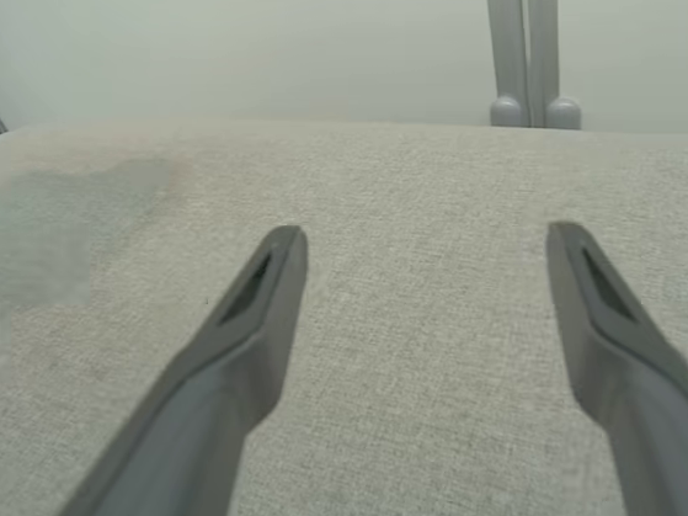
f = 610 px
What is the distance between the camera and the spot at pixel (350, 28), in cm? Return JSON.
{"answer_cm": 74.4}
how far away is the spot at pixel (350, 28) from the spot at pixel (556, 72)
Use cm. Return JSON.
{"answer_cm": 26.0}
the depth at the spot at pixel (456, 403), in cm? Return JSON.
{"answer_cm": 24.2}
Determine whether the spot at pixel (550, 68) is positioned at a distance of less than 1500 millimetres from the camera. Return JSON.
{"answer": true}
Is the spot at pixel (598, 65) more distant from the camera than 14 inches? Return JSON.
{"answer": true}
